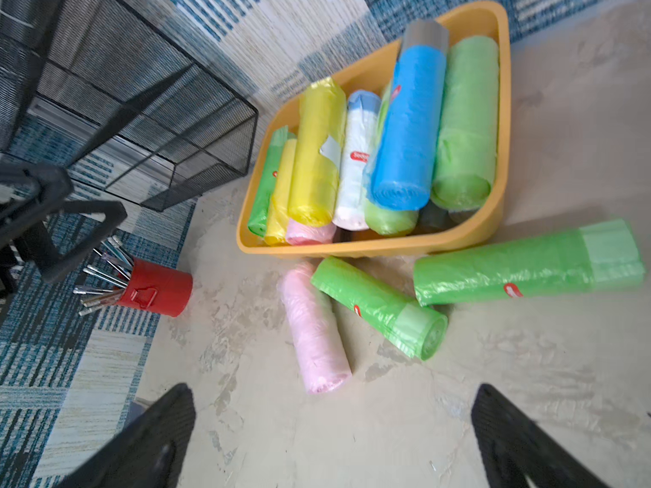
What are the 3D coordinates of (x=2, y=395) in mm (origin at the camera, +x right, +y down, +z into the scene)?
(-587, 258, 537)

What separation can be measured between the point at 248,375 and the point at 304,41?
45.3cm

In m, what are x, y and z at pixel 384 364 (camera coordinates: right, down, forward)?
(0.061, 0.117, 0.298)

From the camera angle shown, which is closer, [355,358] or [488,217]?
[488,217]

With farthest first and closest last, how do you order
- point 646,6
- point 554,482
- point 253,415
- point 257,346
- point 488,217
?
1. point 257,346
2. point 253,415
3. point 646,6
4. point 488,217
5. point 554,482

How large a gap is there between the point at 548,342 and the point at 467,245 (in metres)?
0.091

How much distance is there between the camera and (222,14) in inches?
15.38

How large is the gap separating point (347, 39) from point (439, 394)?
41.4 cm

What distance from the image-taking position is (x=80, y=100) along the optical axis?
56.6 centimetres

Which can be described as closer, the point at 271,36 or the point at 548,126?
the point at 548,126

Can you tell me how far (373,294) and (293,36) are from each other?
1.141ft

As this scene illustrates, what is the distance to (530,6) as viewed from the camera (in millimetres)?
315

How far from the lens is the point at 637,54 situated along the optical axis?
0.796ft

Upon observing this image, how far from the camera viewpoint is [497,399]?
84mm

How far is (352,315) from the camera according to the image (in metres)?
0.344

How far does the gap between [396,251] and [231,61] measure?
39.1cm

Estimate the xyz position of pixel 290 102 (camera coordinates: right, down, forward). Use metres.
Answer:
(-0.056, -0.212, 0.463)

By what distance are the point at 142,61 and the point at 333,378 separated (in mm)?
545

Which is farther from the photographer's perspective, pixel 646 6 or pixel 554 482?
pixel 646 6

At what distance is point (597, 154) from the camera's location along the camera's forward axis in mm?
237

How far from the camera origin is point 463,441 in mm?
232

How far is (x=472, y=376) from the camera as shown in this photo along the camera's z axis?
244 millimetres

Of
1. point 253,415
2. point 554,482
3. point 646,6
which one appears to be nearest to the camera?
point 554,482
